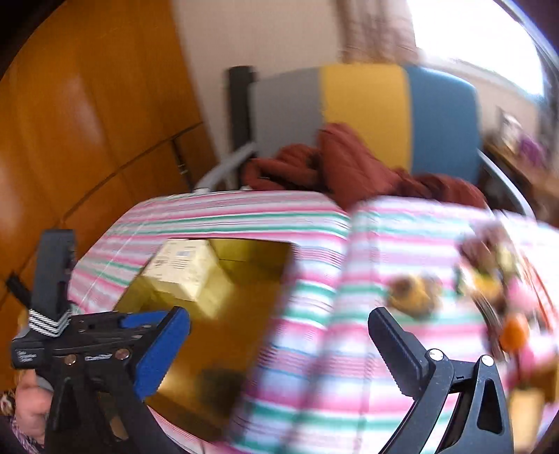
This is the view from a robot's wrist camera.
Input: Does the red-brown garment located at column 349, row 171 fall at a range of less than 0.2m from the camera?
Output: No.
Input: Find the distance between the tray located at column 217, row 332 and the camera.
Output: 0.279m.
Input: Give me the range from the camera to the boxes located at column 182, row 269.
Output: 0.314m.
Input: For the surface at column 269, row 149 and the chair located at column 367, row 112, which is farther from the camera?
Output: The surface at column 269, row 149.
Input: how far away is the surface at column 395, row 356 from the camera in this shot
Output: 0.075m.
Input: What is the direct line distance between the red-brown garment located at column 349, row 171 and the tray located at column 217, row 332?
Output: 0.388m.
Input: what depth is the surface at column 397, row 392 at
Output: 0.168m.
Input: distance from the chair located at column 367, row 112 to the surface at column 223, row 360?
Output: 0.960m.
